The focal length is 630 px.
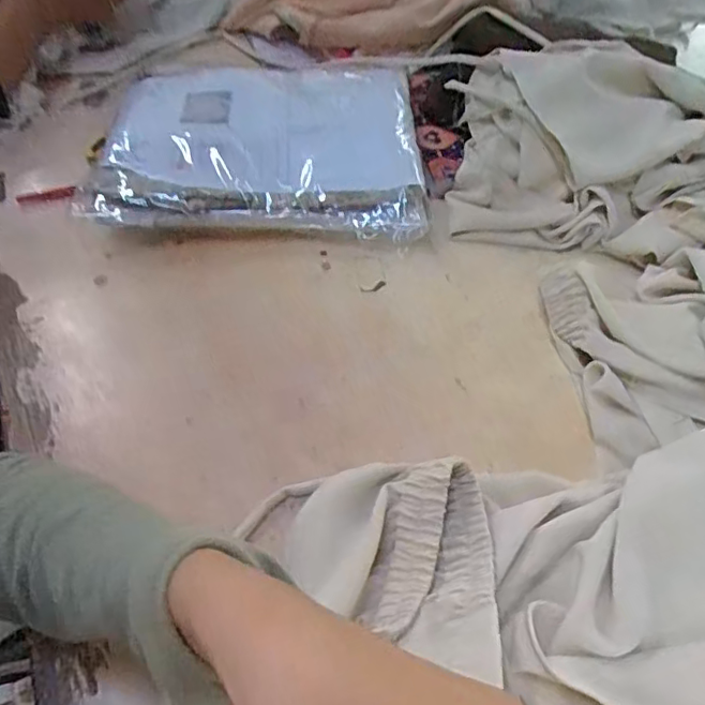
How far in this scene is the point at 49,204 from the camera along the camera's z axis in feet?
1.86

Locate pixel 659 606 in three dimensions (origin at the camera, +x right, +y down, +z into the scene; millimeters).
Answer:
(170, 141, 347)

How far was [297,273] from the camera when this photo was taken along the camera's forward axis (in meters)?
0.56

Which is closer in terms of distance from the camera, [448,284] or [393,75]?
[448,284]

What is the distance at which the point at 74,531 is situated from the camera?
25.8 centimetres

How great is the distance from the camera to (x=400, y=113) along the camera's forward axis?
1.959 ft

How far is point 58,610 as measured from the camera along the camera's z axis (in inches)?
10.32

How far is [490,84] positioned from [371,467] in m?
0.40

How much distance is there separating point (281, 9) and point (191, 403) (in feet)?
1.74

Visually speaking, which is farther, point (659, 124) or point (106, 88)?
point (106, 88)

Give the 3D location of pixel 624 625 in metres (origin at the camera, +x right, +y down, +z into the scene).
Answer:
(0.149, 0.149, 0.344)

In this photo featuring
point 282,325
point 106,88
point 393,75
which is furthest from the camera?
point 106,88

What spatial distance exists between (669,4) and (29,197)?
0.83 m

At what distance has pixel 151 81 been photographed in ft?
2.15

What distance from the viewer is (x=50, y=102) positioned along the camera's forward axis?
73.0cm

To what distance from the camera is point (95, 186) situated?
1.827ft

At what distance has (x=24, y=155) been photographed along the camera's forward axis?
0.67m

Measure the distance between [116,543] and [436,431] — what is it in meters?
0.26

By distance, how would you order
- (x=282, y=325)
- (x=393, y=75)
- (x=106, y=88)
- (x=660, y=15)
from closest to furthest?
(x=282, y=325) → (x=393, y=75) → (x=106, y=88) → (x=660, y=15)

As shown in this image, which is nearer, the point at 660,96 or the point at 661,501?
the point at 661,501

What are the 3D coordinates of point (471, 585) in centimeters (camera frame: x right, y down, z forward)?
(6.3, 12.2, 33.0)

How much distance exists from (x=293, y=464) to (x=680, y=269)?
0.33 m

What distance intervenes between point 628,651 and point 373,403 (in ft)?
0.74
